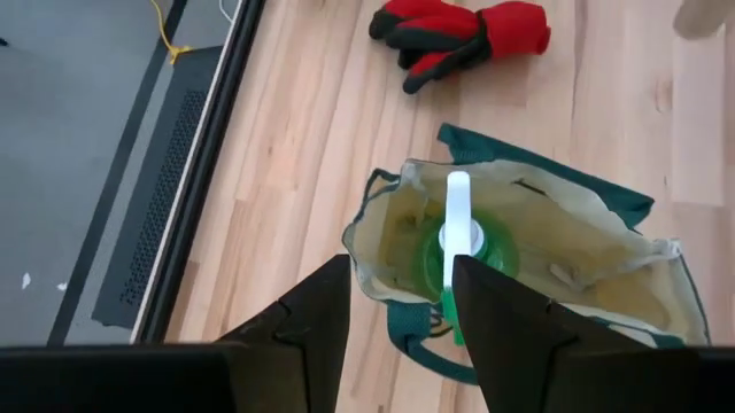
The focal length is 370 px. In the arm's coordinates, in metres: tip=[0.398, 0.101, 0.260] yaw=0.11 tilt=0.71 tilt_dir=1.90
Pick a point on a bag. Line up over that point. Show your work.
Bag: at (613, 274)
Spot straight below the gripper: (426, 306)
Offset right in the picture ≈ 0.121 m
Offset up in the picture ≈ 0.021 m
Picture right, in the arm's axes = (cos(yaw), sin(yaw)) = (cos(0.11), sin(0.11)) = (0.994, 0.110)
Picture up, in the arm's axes = (-sin(yaw), cos(yaw)) = (-0.110, 0.994)
Move = offset right × picture right + offset up × picture up = 0.121 × (0.994, 0.110) + 0.021 × (-0.110, 0.994) = (0.118, 0.034) m
Target = tip + move = (0.398, 0.101) + (0.118, 0.034) = (0.516, 0.135) m
Length of the move = √(0.118² + 0.034²) = 0.123 m
Lined up before moving (within 0.02 m)? 0.123 ≥ 0.02, so no
